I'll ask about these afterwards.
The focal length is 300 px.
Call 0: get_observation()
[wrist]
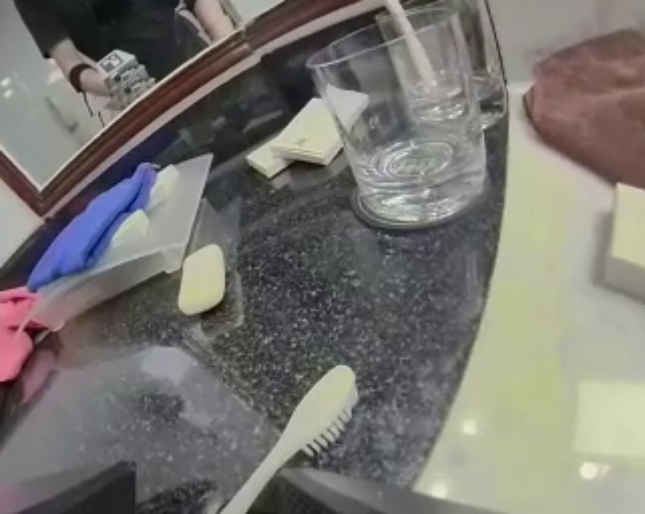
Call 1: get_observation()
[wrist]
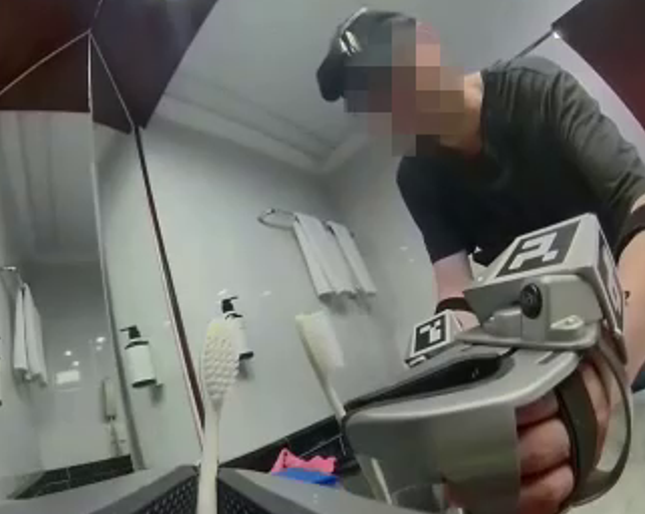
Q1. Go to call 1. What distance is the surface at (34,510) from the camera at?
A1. Around 33 mm.

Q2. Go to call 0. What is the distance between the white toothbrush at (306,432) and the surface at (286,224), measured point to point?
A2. My estimate is 159 mm.

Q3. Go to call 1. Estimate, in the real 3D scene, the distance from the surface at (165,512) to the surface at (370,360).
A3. About 1275 mm.

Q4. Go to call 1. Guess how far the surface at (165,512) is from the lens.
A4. It's about 61 mm away.

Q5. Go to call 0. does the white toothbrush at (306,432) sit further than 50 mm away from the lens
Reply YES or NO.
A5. YES.

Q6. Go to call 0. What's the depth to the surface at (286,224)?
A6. The depth is 228 mm.

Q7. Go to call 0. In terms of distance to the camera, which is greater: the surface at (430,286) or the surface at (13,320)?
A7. The surface at (13,320) is further away.

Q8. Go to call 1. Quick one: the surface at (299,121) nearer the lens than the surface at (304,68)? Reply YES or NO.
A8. NO.

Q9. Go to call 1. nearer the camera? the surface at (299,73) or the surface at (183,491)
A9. The surface at (183,491) is closest.

